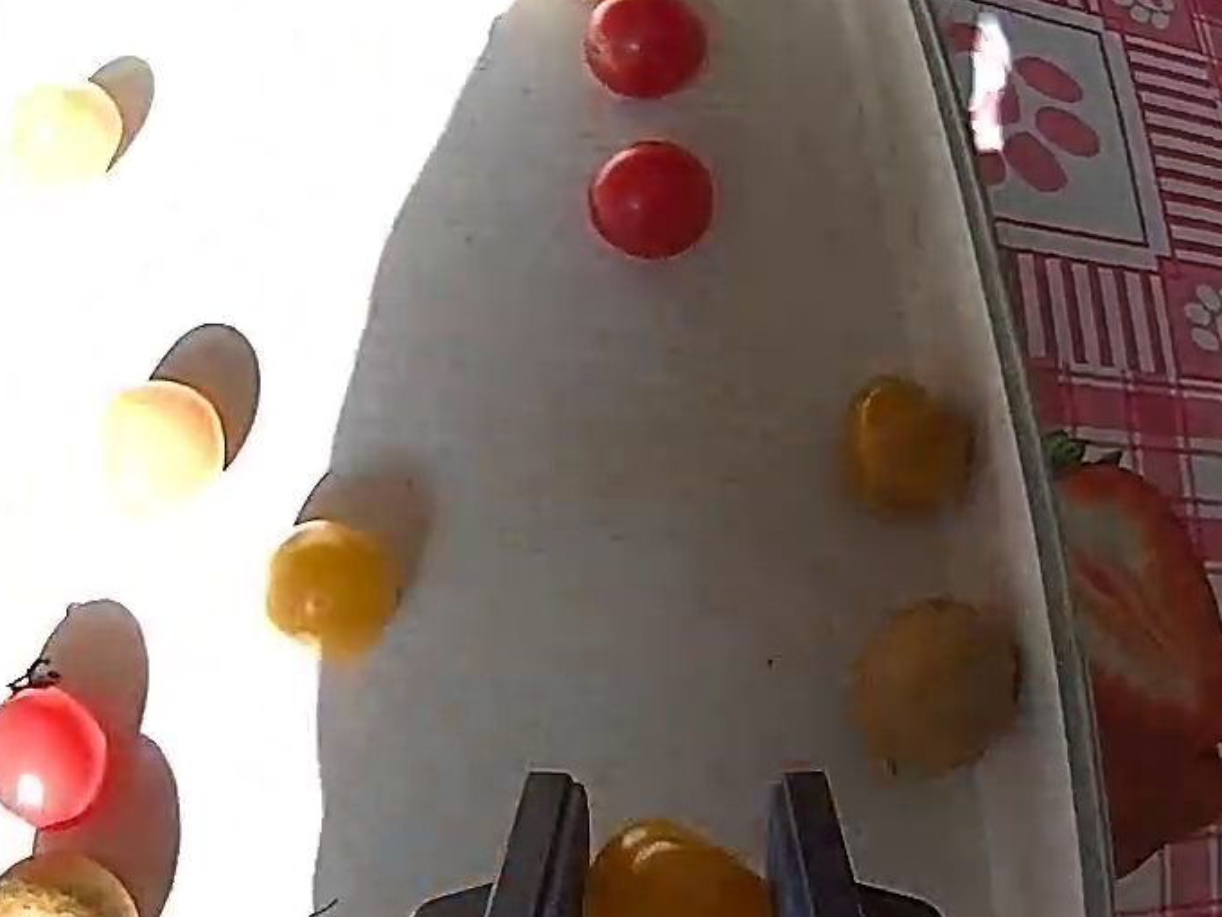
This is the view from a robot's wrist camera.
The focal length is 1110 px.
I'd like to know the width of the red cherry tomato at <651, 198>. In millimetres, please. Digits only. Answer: 21
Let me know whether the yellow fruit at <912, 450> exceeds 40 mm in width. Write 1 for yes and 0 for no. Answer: 0
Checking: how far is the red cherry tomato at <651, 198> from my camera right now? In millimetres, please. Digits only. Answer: 184
